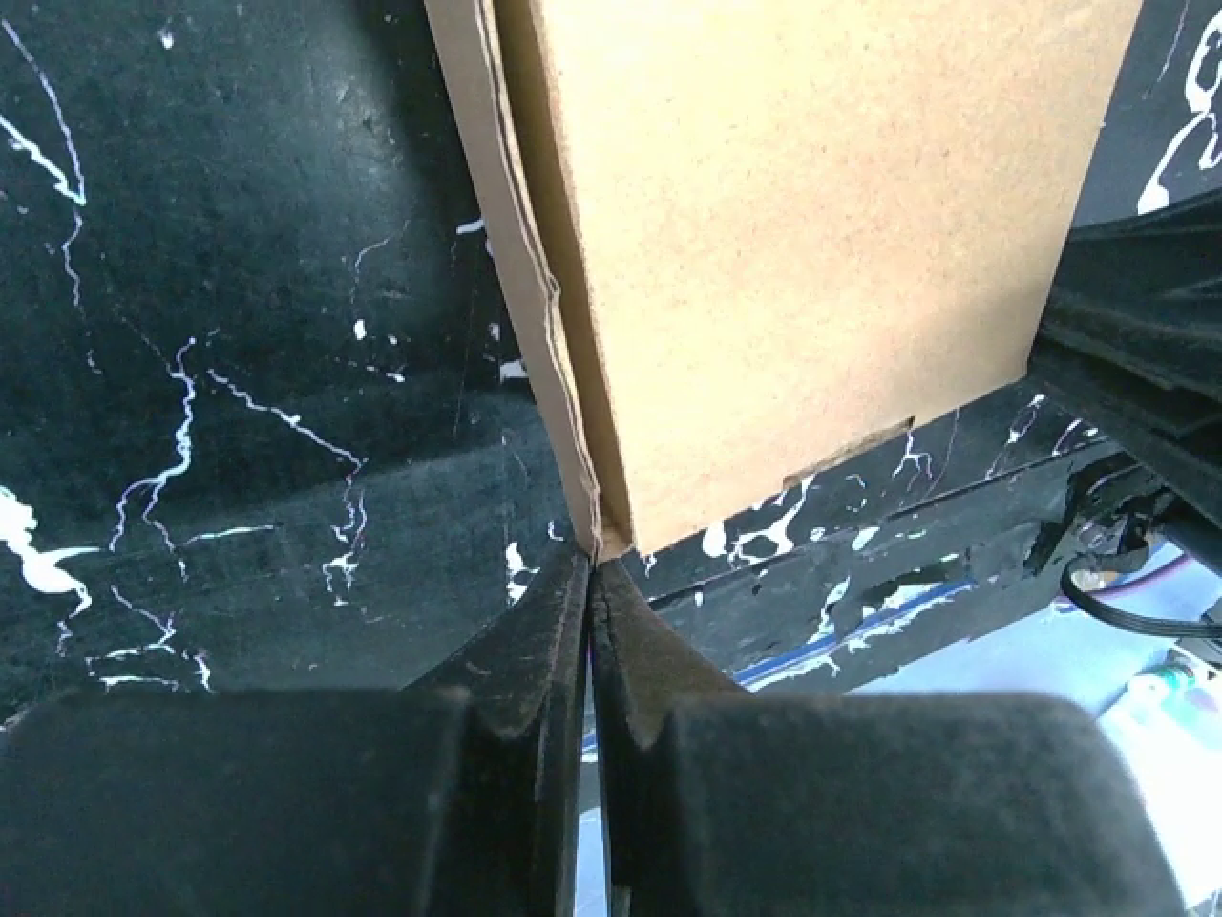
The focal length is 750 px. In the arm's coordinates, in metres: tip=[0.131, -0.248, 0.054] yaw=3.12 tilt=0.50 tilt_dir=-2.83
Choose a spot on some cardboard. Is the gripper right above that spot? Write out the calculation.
Cardboard: pixel (778, 218)
Spot straight below the gripper: (514, 449)
Error right in the picture ≈ 0.022 m
Error up in the picture ≈ 0.071 m
Picture right, in the arm's axes = (cos(yaw), sin(yaw)) = (cos(3.12), sin(3.12)) = (-1.000, 0.022)
Picture up, in the arm's axes = (-sin(yaw), cos(yaw)) = (-0.022, -1.000)
Move = error right × picture right + error up × picture up = 0.022 × (-1.000, 0.022) + 0.071 × (-0.022, -1.000) = (-0.024, -0.071) m
Target = tip + move = (0.131, -0.248) + (-0.024, -0.071) = (0.107, -0.319) m
Distance to move = √((-0.024)² + (-0.071)²) = 0.075 m
Lined up (within 0.02 m)? 0.075 ≥ 0.02, so no
